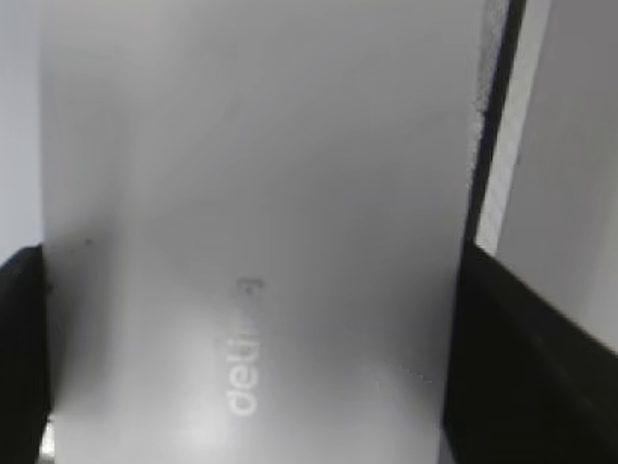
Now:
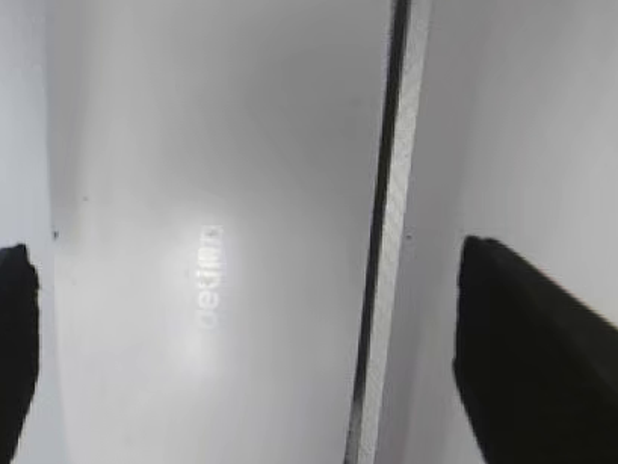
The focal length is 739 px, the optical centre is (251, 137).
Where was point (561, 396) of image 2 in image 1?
on the gripper
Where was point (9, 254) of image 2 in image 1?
on the gripper
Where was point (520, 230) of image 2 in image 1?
out of view
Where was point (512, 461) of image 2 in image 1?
on the gripper
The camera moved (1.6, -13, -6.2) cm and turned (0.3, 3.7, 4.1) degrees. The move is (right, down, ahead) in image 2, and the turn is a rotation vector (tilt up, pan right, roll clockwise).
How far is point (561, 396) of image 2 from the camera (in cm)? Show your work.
Match in image 1: it moves with the camera, so can't triangulate
Estimated depth: about 8.8 cm
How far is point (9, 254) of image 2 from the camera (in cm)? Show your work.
Match in image 1: it moves with the camera, so can't triangulate
Estimated depth: about 11.3 cm
